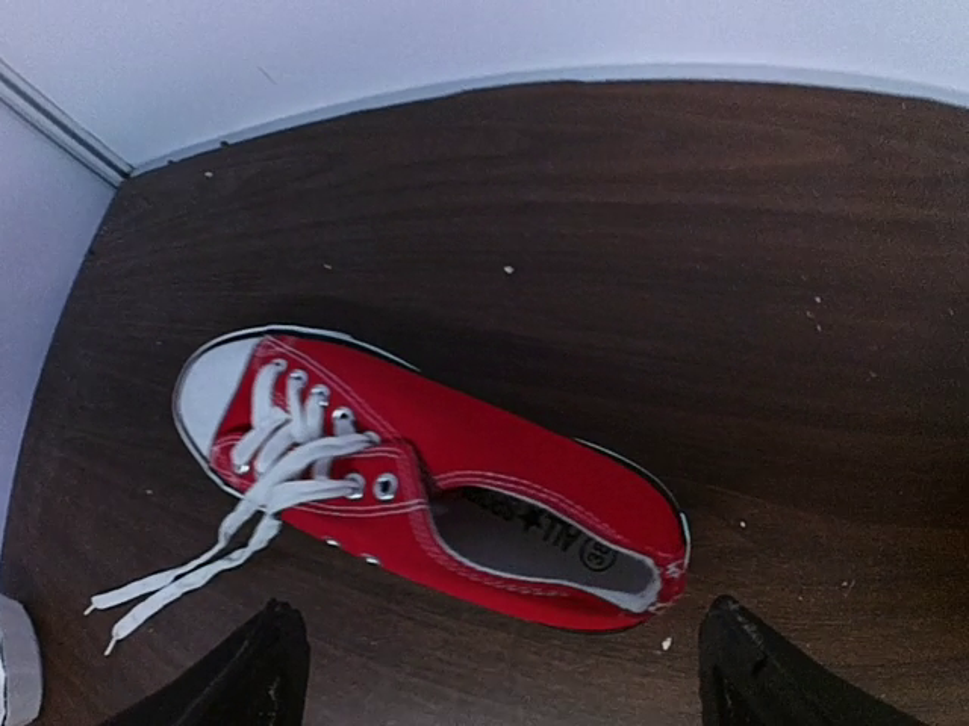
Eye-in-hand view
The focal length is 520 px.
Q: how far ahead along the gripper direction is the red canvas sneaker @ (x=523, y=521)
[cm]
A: 5.4 cm or so.
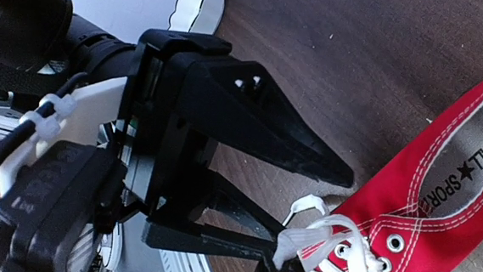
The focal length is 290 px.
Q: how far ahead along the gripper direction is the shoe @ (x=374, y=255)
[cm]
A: 2.5 cm or so.
